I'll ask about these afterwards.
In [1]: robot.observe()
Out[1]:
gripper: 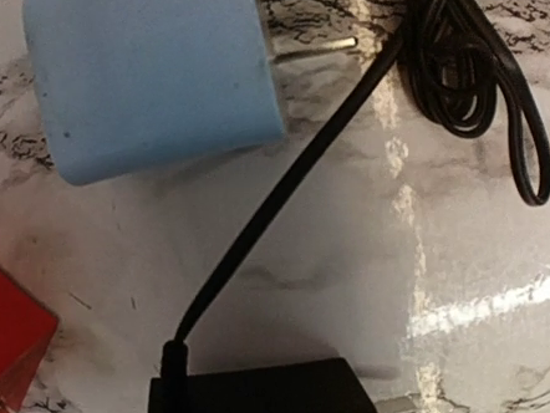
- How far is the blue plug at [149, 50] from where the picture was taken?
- 6 cm.
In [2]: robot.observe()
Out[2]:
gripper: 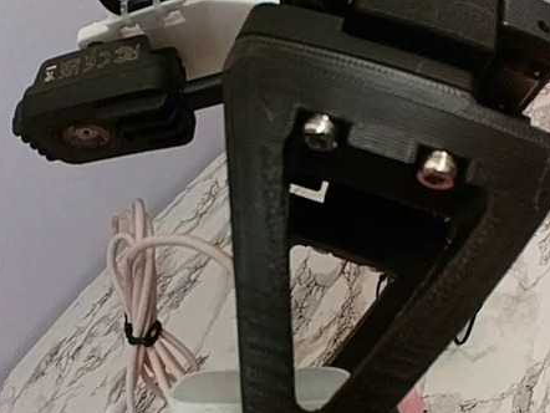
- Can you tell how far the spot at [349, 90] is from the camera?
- 7 cm.
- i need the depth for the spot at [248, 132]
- 7 cm.
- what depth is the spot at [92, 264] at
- 65 cm.
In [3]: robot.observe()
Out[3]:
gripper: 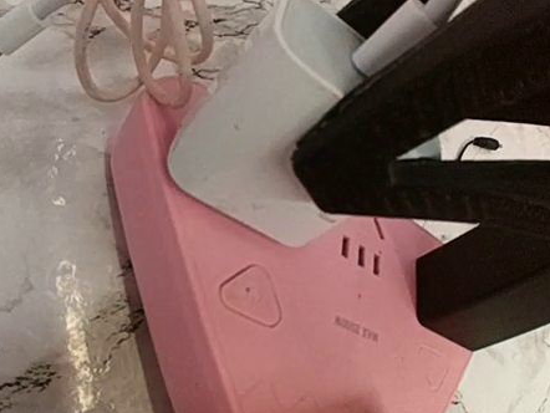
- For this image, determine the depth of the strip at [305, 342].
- 9 cm.
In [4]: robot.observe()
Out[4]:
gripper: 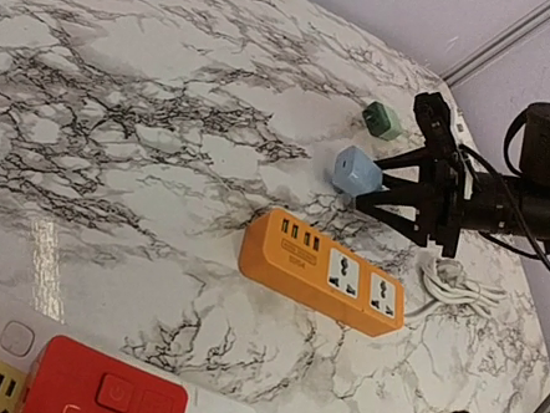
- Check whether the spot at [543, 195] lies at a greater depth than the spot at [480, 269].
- No.
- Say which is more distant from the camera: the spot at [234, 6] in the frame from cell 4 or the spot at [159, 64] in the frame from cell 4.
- The spot at [234, 6] in the frame from cell 4.
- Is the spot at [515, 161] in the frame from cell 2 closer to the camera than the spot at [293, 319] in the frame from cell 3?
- Yes.
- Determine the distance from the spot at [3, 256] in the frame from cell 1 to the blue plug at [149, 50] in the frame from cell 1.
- 8 cm.
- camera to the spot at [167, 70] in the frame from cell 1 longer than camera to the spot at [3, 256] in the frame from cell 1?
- No.
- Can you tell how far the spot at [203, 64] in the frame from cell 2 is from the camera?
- 12 cm.
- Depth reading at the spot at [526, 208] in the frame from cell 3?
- 6 cm.
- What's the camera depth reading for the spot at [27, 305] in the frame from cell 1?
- 10 cm.
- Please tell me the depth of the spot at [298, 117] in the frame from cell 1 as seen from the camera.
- 9 cm.
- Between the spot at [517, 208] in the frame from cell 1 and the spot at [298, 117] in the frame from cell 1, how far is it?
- 6 cm.
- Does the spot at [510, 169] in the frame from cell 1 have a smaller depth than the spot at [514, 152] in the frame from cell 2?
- No.
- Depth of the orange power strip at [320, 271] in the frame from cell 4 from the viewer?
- 32 cm.
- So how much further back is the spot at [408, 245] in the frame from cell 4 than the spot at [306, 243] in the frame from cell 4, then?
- 15 cm.
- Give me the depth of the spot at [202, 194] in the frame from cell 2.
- 69 cm.
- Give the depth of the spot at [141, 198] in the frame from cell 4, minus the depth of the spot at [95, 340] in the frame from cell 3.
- 18 cm.
